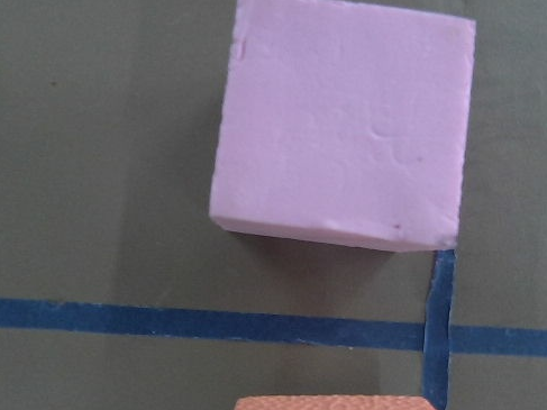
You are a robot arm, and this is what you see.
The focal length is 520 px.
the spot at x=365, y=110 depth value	13.1cm.
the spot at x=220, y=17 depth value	19.3cm.
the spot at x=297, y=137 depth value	12.9cm.
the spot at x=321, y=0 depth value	13.4cm.
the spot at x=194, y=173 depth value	18.6cm.
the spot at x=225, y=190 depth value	12.7cm.
